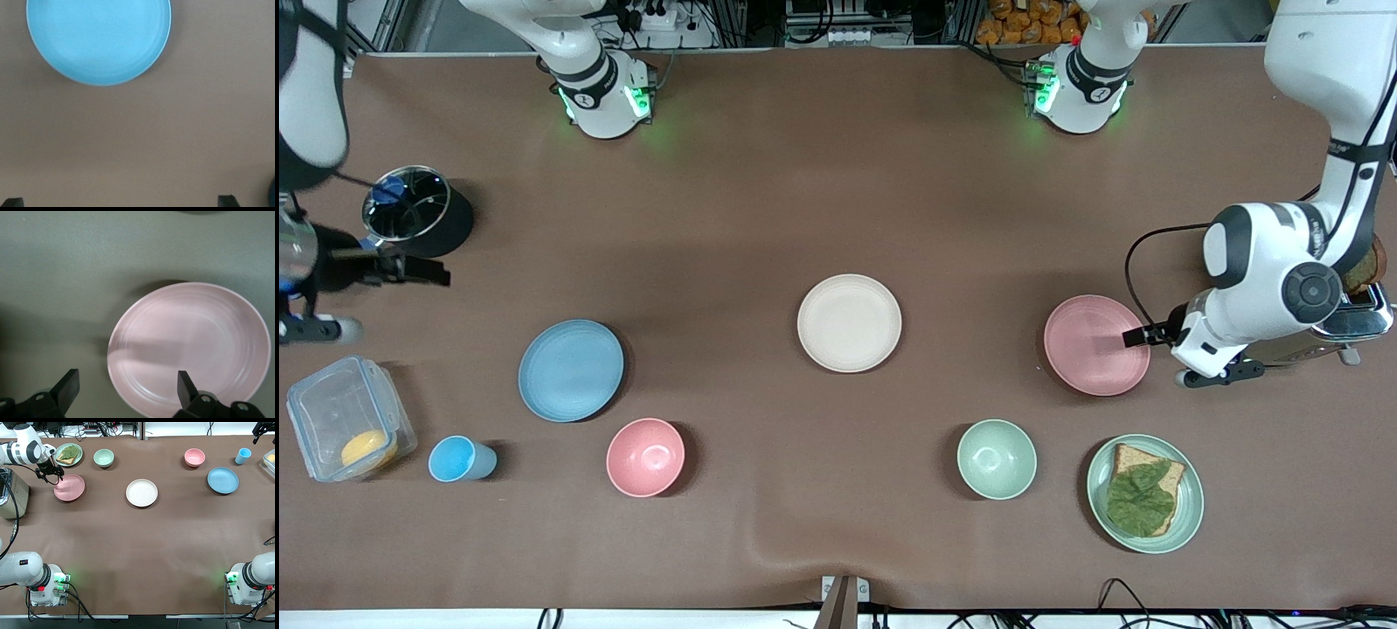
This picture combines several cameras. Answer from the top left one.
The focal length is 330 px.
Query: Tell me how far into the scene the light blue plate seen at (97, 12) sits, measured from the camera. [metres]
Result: It's roughly 0.459 metres from the lens.
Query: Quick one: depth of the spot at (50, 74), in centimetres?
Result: Roughly 49.9 centimetres.
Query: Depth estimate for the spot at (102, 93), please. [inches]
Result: It's 20.0 inches away.
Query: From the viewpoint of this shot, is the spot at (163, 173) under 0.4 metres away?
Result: No
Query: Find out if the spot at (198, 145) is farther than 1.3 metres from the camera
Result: No
